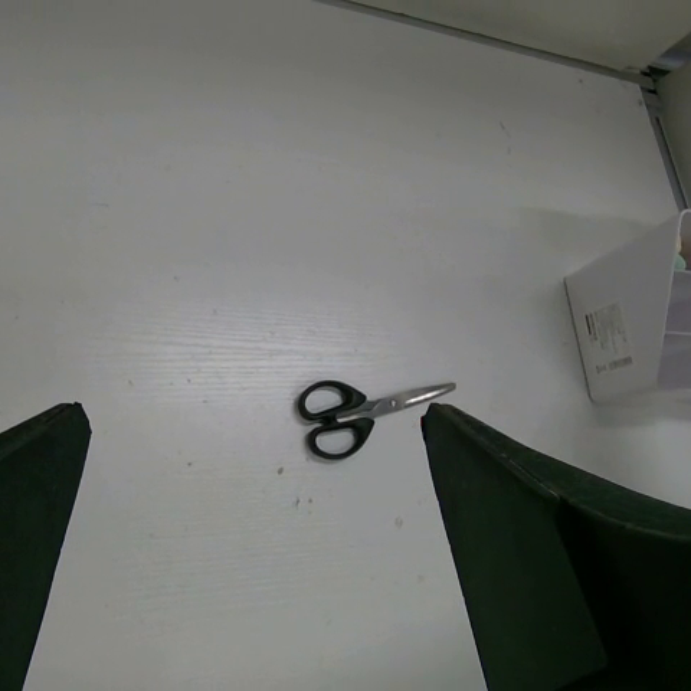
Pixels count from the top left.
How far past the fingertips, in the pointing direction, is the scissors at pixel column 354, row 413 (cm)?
roughly 17.3 cm
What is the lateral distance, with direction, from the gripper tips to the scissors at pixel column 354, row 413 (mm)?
right by 70 mm
